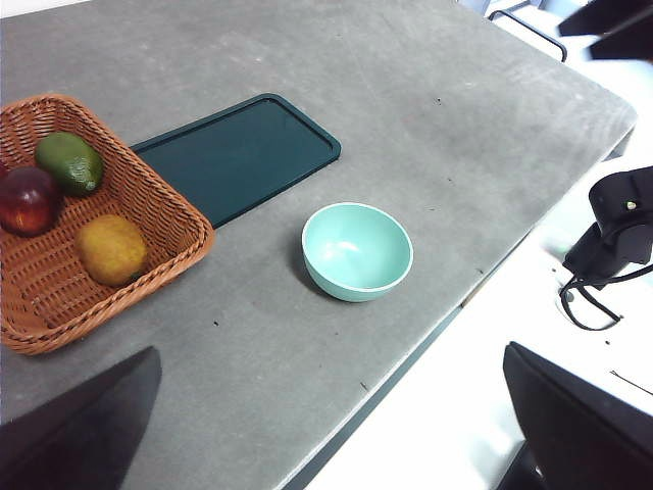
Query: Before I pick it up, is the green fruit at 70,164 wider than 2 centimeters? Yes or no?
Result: yes
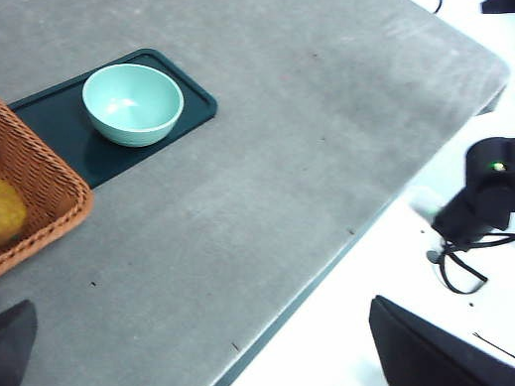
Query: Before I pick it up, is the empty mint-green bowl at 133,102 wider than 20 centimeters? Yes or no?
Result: no
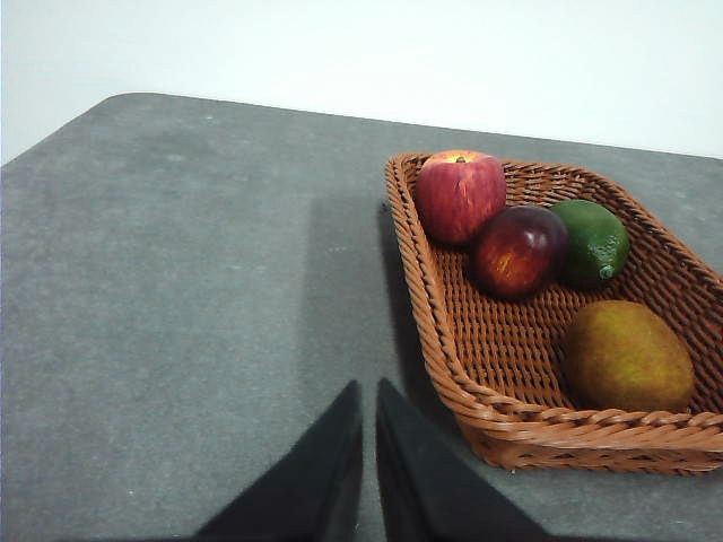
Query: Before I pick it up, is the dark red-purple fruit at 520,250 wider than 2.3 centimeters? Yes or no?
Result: yes
